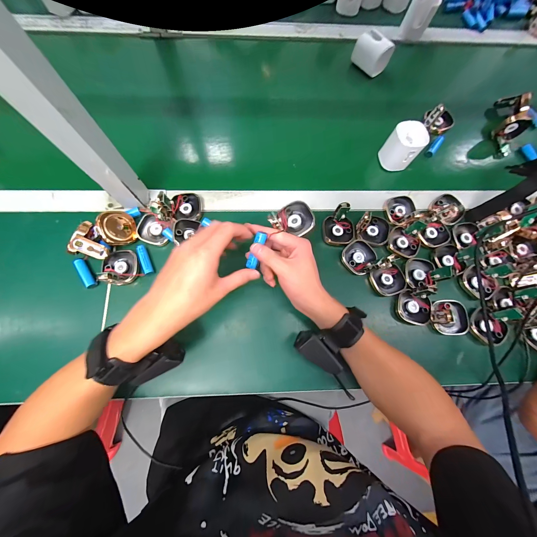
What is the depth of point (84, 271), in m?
0.353
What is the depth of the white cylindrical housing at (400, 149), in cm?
41.8
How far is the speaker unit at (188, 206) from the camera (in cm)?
39.7
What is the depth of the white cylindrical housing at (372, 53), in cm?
48.6
